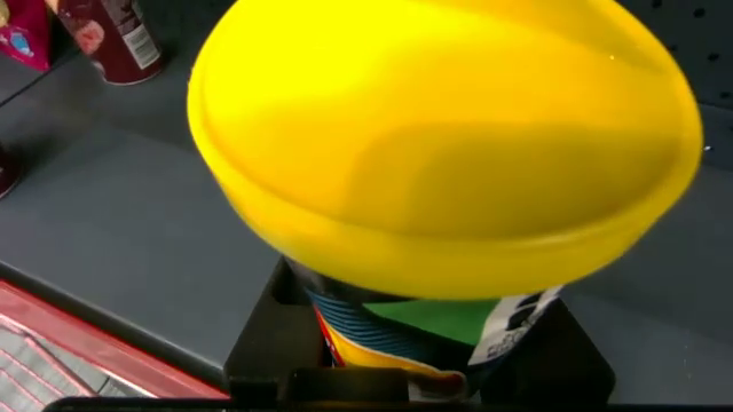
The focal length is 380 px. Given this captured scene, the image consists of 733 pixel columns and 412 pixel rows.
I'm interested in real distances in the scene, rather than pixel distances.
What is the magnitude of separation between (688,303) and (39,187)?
1.557ft

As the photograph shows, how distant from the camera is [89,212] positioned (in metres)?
0.28

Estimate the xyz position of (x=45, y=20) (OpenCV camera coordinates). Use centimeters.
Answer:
(-31.5, -18.5, 37.0)

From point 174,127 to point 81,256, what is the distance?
0.429ft

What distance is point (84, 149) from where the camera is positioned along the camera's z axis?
1.035 ft

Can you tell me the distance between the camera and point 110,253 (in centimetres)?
26.0

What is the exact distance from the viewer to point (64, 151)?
1.031 ft

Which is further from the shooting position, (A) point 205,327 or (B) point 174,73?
(B) point 174,73

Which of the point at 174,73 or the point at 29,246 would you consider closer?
the point at 29,246

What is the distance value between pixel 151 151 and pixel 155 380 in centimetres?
18.3

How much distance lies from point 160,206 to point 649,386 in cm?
34.2

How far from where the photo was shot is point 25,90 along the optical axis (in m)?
0.36

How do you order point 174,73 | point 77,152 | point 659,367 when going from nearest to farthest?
point 659,367, point 77,152, point 174,73

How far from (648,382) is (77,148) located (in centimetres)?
44.6

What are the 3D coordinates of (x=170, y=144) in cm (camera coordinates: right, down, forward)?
(-16.7, -5.4, 32.0)

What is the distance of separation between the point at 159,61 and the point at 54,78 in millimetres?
102

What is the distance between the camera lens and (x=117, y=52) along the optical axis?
33.3 centimetres

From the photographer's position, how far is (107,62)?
1.110ft

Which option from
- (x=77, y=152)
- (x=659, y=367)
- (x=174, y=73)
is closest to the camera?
(x=659, y=367)

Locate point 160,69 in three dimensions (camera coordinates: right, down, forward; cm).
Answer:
(-20.4, -13.9, 37.4)

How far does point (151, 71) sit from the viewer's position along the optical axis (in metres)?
0.36

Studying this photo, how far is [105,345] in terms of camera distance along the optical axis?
23.5 centimetres
